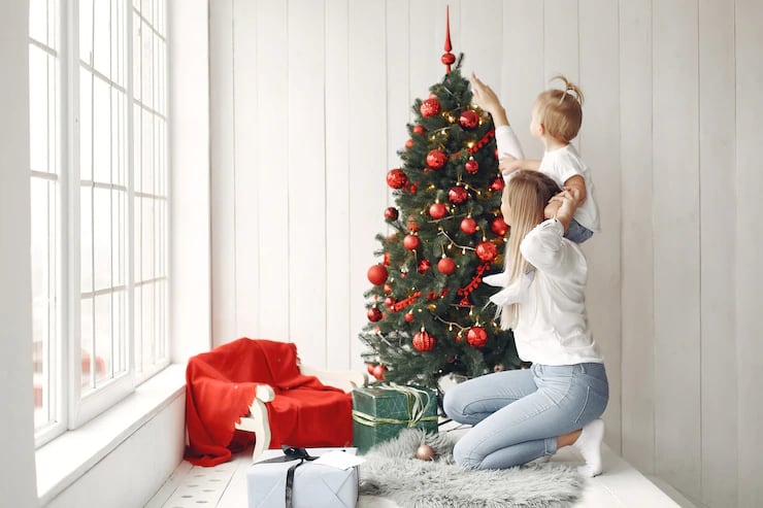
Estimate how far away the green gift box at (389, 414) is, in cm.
281.2
